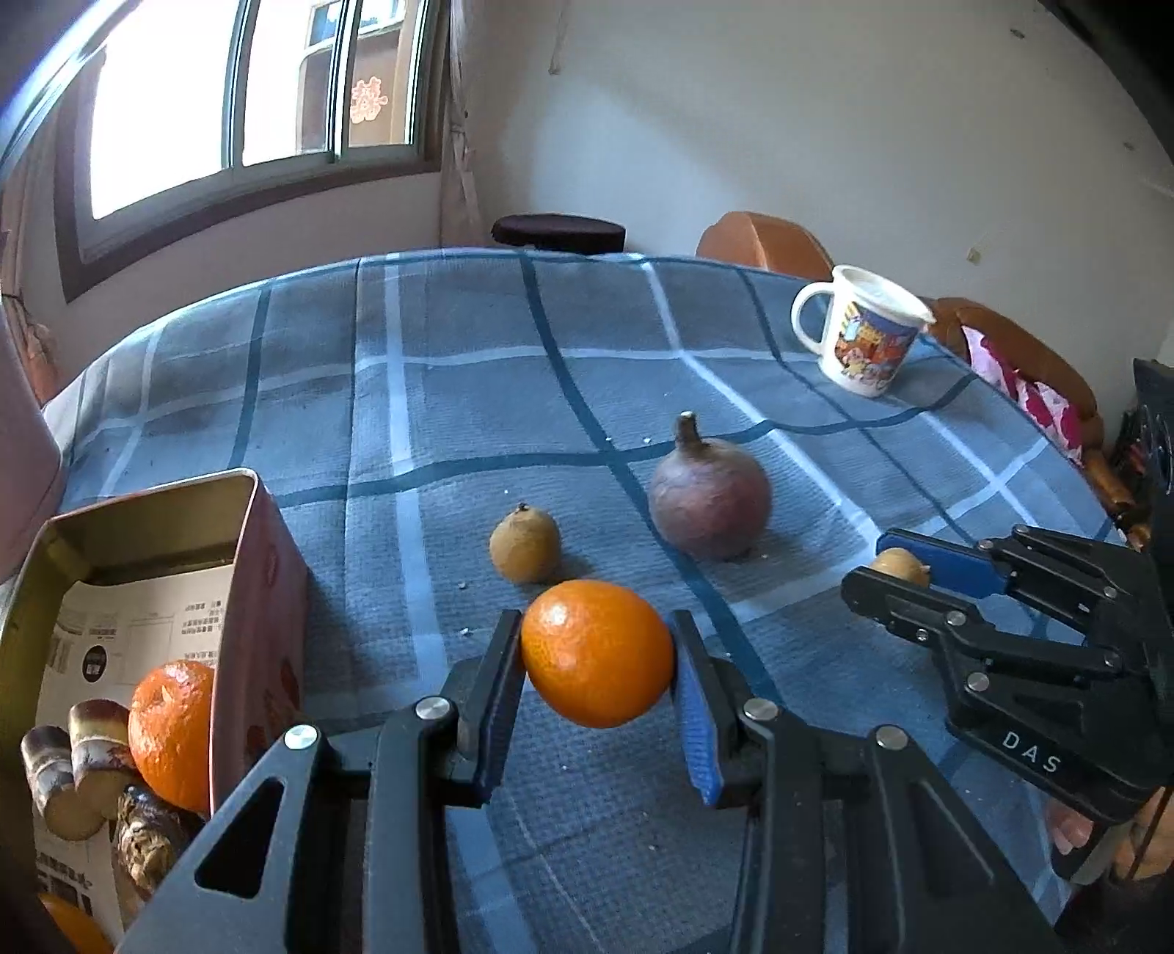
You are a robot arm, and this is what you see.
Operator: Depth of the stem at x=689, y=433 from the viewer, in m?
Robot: 0.16
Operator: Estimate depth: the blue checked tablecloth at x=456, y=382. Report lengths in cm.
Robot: 25
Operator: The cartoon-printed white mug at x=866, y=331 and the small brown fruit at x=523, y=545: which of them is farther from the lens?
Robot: cartoon-printed white mug
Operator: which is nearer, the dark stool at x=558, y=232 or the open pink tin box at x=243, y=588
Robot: open pink tin box
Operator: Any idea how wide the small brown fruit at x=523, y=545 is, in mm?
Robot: 26
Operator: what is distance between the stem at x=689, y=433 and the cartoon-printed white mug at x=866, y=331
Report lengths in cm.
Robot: 26
